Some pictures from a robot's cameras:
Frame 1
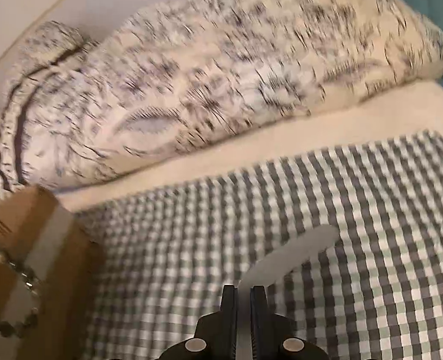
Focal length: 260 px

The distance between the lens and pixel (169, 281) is 11.3 inches.
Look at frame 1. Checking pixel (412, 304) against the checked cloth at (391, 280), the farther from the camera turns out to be the checked cloth at (391, 280).
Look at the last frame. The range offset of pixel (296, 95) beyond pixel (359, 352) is 9.4 inches.
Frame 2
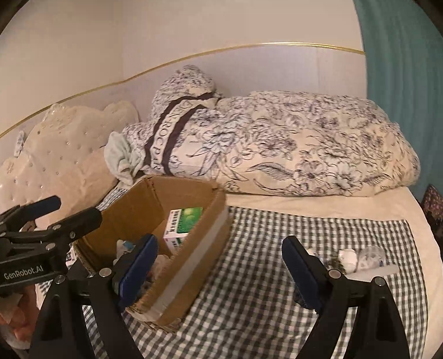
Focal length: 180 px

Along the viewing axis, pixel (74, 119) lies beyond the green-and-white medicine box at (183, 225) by 25.9 inches.
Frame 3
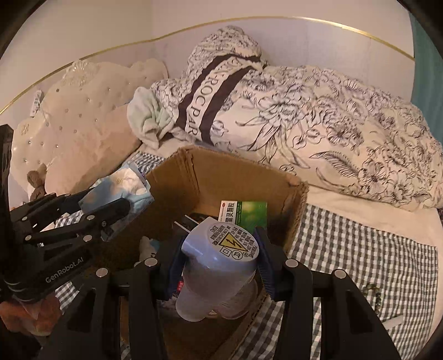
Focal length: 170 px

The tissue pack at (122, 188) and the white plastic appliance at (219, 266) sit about 4.9 inches from each other.
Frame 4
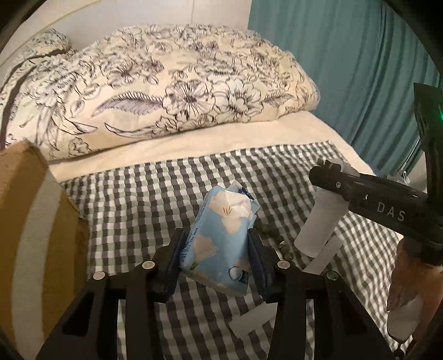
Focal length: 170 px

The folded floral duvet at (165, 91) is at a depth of 10.7 inches.
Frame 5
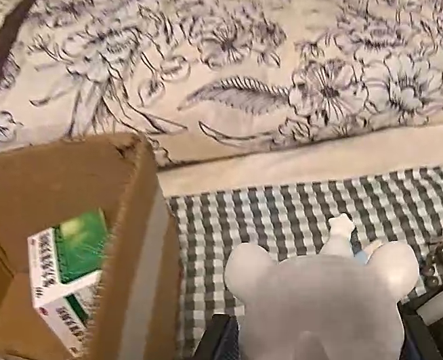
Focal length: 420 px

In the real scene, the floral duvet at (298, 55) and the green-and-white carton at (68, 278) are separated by 15.1 inches, point to point.
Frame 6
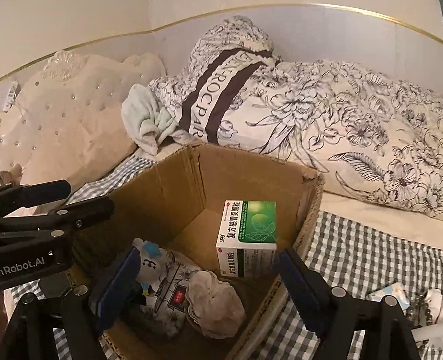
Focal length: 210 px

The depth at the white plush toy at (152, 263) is 9.7 inches.
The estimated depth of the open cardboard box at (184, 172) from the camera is 13.6 inches.
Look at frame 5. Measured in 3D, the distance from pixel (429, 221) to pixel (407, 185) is 2.2 inches.
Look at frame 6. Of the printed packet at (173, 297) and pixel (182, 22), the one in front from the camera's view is the printed packet at (173, 297).
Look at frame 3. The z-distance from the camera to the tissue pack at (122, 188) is 5.9 inches.
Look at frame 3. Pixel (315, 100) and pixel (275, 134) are 6.6 inches apart.
